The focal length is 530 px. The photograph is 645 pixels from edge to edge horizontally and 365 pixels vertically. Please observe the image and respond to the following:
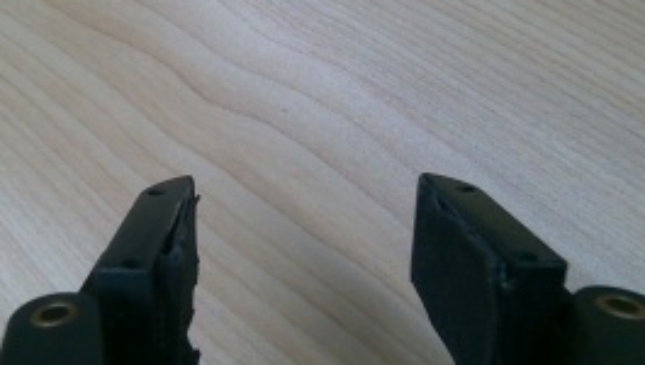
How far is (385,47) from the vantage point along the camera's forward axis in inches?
6.37

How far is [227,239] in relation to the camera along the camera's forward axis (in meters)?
0.14

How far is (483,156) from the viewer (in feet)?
0.49

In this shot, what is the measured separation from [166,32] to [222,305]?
89 millimetres

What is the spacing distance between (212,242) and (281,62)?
2.31 inches

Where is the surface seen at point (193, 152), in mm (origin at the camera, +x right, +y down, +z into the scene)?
(-38, -9, 153)

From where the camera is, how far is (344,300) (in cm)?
14.0

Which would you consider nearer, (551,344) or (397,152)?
(551,344)

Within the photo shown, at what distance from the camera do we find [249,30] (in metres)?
0.17

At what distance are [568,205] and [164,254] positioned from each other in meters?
0.11

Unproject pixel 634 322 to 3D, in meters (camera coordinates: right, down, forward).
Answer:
(0.038, 0.017, 0.070)

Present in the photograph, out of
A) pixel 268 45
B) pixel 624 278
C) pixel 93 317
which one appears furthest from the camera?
pixel 268 45

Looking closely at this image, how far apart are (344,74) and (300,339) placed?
77mm

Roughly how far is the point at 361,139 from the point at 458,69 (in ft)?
0.12

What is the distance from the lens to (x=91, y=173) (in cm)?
15.2

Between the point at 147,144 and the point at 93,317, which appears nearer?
the point at 93,317

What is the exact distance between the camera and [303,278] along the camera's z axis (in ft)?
0.46

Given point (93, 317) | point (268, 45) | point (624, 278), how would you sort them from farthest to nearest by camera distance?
point (268, 45)
point (624, 278)
point (93, 317)

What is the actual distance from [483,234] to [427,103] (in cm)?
8.2

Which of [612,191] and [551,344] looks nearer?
[551,344]

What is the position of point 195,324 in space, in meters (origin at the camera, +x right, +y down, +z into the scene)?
(-0.034, 0.038, 0.138)

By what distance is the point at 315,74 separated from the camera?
16.0 centimetres

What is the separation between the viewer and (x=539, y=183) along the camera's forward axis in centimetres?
14.8
